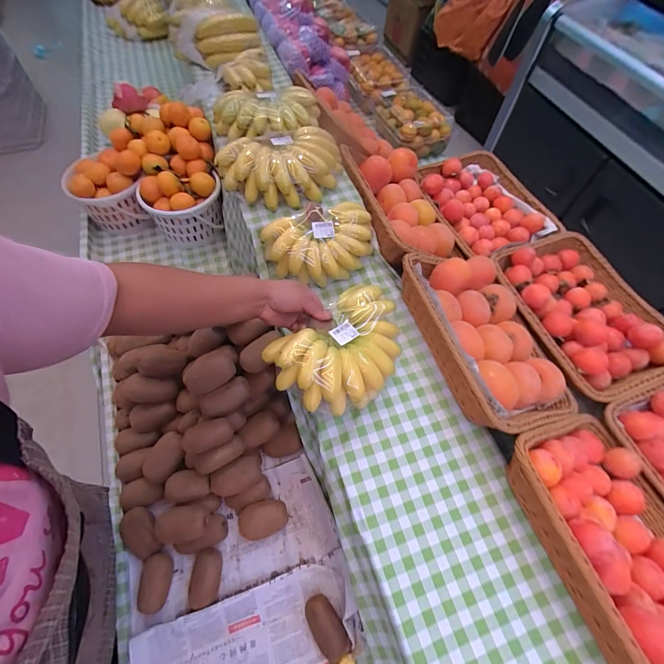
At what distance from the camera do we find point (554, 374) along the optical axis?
1.802 ft

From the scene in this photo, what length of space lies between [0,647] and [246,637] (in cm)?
41.6

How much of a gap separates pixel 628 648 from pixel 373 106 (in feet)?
3.152

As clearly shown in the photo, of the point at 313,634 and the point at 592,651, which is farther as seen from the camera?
the point at 313,634

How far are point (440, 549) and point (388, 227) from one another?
49.5cm

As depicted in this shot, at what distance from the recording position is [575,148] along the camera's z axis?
119.5 cm

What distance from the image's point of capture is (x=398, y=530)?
1.519ft

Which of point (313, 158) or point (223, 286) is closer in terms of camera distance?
point (223, 286)

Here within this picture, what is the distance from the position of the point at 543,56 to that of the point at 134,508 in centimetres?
157.0

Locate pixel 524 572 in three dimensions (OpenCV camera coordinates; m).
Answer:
(0.245, 0.306, 0.441)

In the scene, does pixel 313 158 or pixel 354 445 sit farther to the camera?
pixel 313 158

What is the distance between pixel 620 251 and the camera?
1280mm

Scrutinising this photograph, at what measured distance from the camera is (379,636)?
1.476 ft

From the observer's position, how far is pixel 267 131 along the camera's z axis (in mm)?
590

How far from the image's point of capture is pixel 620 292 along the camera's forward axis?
64.4 centimetres

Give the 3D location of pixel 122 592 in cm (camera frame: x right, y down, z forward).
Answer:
(-31.8, 39.6, 52.6)

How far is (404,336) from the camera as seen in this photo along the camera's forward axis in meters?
0.599

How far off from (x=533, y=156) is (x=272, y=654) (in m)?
1.595

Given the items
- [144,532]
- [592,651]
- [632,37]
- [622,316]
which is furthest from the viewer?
[632,37]

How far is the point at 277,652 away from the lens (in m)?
0.511

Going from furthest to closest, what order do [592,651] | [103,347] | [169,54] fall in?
[169,54] → [103,347] → [592,651]

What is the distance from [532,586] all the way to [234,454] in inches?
17.59

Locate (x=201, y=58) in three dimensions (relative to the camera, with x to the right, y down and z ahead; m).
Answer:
(-0.242, -0.505, 0.640)
